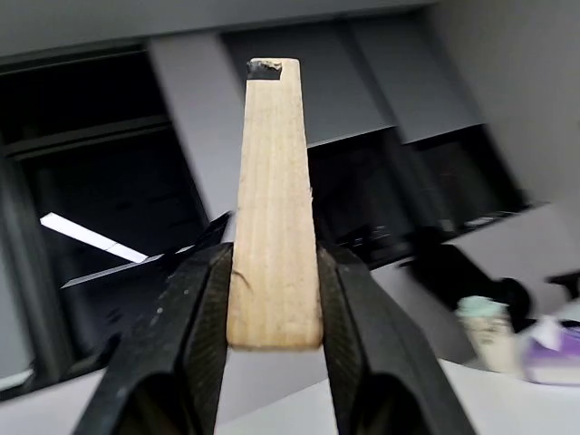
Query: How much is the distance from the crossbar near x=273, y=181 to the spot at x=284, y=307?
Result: 5.0cm
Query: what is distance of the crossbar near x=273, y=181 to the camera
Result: 10.8cm
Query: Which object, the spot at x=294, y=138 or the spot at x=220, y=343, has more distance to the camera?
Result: the spot at x=294, y=138
